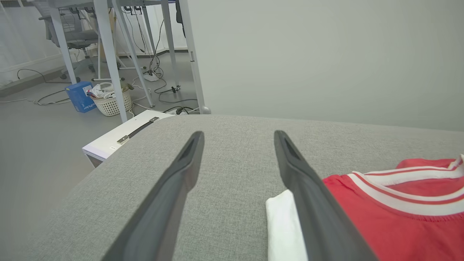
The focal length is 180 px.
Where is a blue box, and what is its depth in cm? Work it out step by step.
Position in the image: (76, 91)
Opposite edges: (77, 83), (89, 110)
Apparent size = sqrt((89 - 77)^2 + (110 - 83)^2) = 30 px
Actual size ≈ 20.7 cm
Distance from the camera = focal length * actual size / apparent size = 180 * 20.7 / 30 = 124.2 cm
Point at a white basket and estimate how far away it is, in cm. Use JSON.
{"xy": [107, 104], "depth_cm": 117.5}
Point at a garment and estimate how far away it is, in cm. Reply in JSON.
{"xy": [401, 203], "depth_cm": 17.3}
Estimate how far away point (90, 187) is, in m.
0.266
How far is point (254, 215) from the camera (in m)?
0.200
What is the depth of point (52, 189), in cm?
72.2
